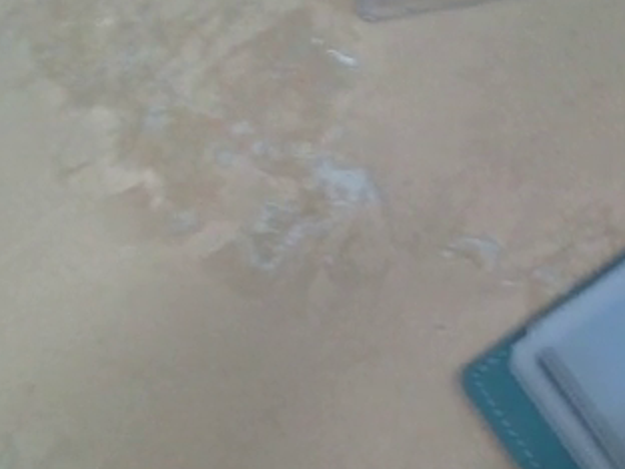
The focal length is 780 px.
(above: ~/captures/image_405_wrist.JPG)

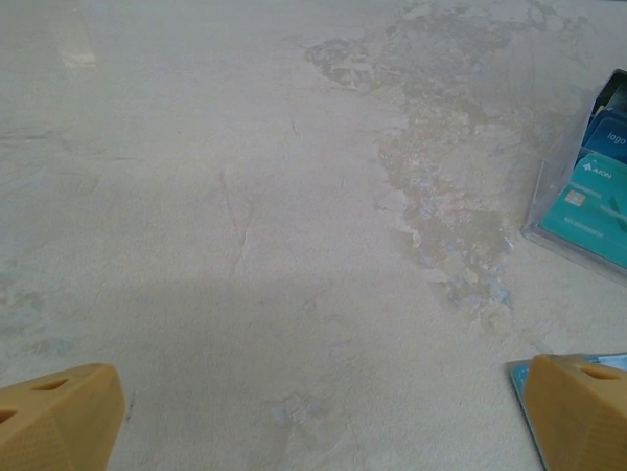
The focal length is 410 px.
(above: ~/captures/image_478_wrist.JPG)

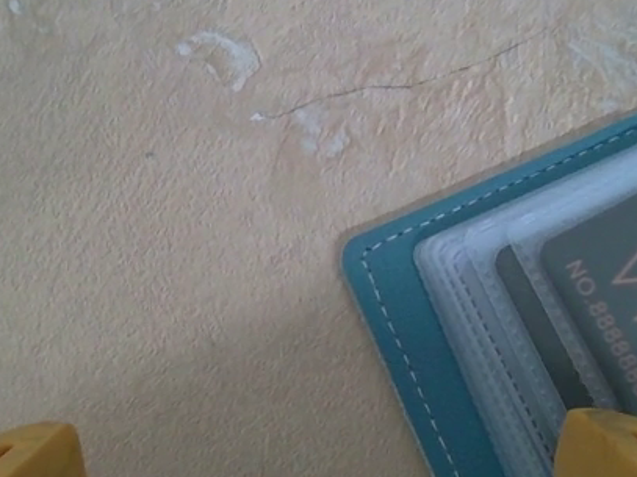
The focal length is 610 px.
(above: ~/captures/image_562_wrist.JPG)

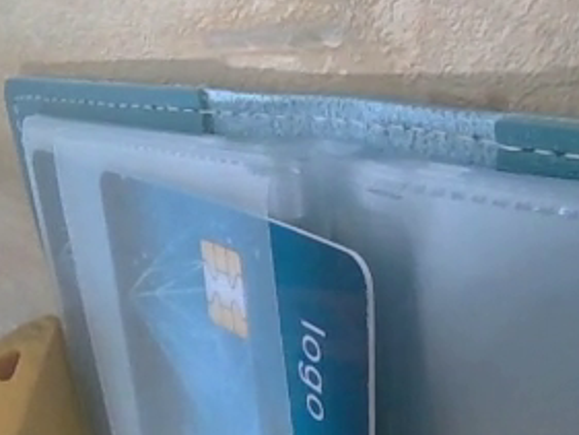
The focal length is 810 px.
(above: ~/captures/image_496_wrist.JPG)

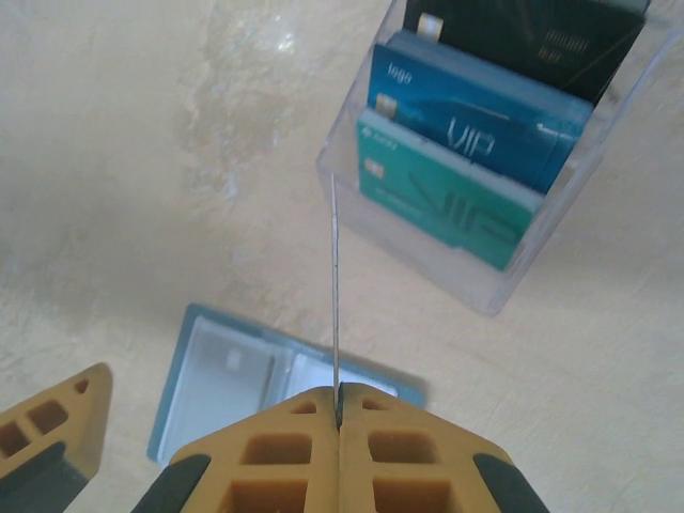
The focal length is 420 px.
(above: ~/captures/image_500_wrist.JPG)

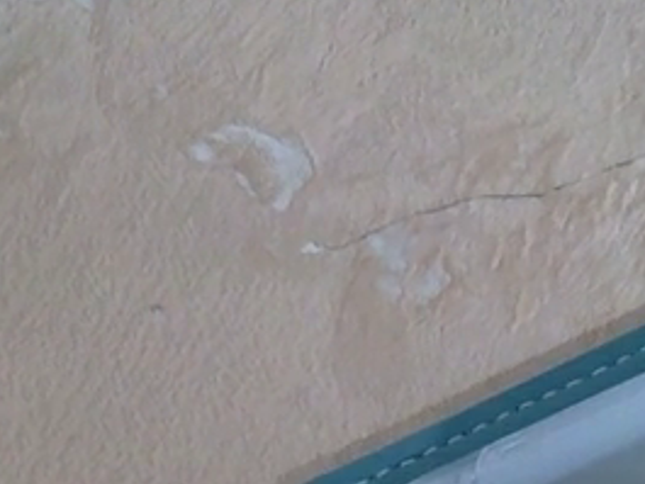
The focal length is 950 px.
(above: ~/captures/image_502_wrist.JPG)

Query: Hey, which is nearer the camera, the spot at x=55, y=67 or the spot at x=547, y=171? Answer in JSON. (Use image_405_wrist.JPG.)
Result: {"value": "spot at x=547, y=171"}
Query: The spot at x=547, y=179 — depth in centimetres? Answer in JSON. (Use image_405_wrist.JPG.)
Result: {"value_cm": 20.5}
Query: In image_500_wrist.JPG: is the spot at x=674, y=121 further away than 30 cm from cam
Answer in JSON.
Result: {"value": false}
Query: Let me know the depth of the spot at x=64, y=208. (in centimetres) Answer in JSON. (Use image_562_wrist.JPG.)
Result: {"value_cm": 11.0}
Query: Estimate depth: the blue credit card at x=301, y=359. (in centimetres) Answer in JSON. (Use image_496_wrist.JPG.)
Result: {"value_cm": 9.1}
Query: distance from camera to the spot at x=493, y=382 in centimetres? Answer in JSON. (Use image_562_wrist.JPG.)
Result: {"value_cm": 10.4}
